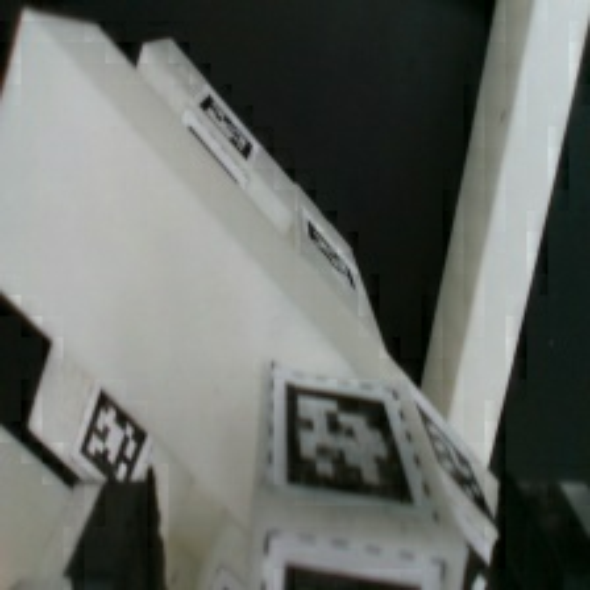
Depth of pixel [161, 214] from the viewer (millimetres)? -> I'd say 77 mm.
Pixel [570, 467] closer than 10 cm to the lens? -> no
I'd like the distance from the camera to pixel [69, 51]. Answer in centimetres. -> I'd say 7.4 cm.
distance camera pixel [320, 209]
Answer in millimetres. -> The depth is 180 mm.
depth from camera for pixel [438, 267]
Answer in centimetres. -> Roughly 18.5 cm from the viewpoint.
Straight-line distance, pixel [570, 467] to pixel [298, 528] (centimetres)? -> 20.2 cm
